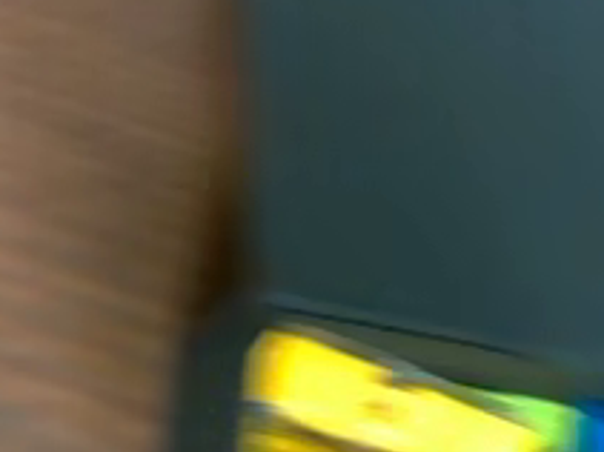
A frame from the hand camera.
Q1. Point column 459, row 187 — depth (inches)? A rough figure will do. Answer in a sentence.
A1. Looking through the camera, point column 459, row 187 is about 11 in away.

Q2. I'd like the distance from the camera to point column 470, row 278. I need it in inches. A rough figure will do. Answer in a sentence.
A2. The camera sees point column 470, row 278 at a depth of 10 in.

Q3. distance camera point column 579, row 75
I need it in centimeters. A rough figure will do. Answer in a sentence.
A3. Point column 579, row 75 has a depth from the camera of 35 cm.

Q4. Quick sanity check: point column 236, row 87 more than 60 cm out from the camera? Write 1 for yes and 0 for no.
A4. 0

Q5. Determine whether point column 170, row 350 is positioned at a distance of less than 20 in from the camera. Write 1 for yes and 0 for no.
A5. 1

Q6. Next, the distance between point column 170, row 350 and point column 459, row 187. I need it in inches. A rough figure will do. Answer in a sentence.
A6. The direct distance between point column 170, row 350 and point column 459, row 187 works out to 4 in.

